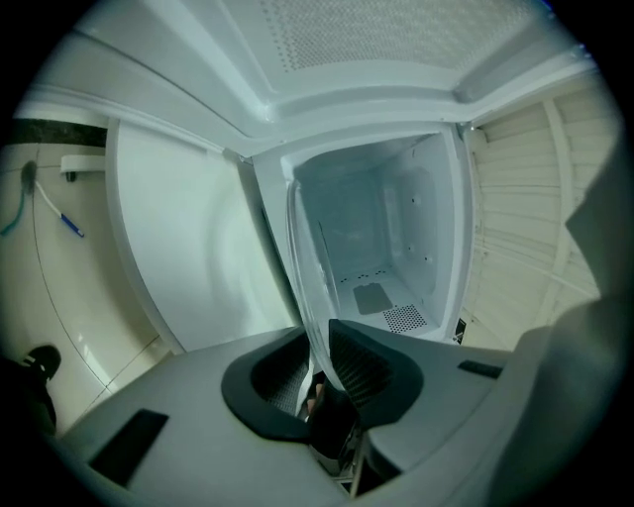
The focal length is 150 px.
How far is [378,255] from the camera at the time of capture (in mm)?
430

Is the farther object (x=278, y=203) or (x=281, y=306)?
(x=281, y=306)

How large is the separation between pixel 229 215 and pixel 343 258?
0.358 meters

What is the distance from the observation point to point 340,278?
0.440m

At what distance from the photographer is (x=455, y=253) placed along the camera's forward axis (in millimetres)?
153

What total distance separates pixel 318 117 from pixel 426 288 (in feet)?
1.007

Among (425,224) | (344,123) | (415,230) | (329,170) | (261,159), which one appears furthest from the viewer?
(329,170)

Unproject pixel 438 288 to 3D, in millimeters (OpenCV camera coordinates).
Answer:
(193, 58, 200)

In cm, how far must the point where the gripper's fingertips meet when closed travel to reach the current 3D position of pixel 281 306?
8.9

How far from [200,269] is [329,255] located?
37.0 centimetres

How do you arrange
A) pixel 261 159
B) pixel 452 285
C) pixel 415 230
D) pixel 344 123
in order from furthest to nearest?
pixel 415 230 → pixel 452 285 → pixel 261 159 → pixel 344 123

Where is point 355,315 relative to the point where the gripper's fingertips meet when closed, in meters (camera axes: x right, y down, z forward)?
(0.069, 0.079, 0.187)

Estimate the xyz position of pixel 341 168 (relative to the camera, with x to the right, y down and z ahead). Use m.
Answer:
(0.052, -0.194, 0.317)

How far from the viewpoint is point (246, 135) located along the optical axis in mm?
82

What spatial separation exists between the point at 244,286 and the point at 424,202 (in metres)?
0.272

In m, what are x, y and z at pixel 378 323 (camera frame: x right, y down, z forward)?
(0.114, 0.134, 0.257)

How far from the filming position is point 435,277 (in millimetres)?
209

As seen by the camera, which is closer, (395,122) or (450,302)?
(395,122)

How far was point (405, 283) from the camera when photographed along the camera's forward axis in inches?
13.35

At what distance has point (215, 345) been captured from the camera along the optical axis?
0.071 meters

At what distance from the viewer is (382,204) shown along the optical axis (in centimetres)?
37.3

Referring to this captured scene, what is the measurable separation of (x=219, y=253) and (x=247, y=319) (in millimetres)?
58

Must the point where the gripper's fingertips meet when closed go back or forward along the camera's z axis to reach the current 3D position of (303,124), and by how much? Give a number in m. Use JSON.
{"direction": "back", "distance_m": 0.019}

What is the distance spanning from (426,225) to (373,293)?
202 millimetres

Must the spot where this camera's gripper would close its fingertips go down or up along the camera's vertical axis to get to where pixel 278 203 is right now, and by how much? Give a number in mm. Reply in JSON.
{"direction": "up", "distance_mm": 103}

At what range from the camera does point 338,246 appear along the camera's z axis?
42.5cm
